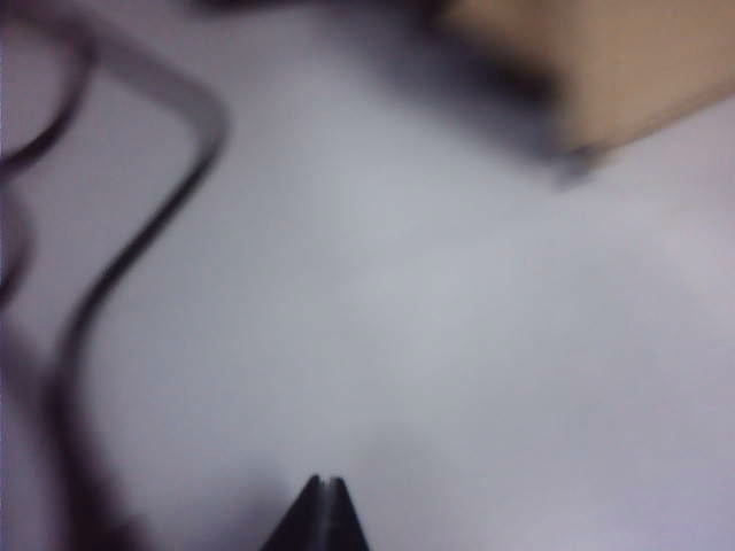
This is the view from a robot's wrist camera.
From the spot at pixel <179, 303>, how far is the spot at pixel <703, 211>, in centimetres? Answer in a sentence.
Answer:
The segment joining the spot at pixel <179, 303> and the spot at pixel <703, 211> has a length of 18.6 cm.
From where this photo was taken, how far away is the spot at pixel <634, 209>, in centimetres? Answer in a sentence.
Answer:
From where the picture was taken, the spot at pixel <634, 209> is about 19.2 cm away.
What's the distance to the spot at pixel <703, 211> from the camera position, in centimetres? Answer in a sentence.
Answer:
The spot at pixel <703, 211> appears at a camera distance of 19.4 cm.
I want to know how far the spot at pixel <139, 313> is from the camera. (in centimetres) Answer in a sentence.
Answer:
In camera coordinates, the spot at pixel <139, 313> has a depth of 15.0 cm.
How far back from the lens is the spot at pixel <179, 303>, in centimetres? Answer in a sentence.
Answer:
The z-distance from the camera to the spot at pixel <179, 303> is 15.3 cm.
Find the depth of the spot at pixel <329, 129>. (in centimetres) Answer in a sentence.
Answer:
The z-distance from the camera to the spot at pixel <329, 129> is 20.2 cm.
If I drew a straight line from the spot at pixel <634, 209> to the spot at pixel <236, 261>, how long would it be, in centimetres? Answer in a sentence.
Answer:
The straight-line distance between the spot at pixel <634, 209> and the spot at pixel <236, 261> is 14.3 cm.
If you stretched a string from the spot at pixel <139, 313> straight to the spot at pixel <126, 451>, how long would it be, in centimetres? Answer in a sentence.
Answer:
The straight-line distance between the spot at pixel <139, 313> and the spot at pixel <126, 451> is 3.9 cm.
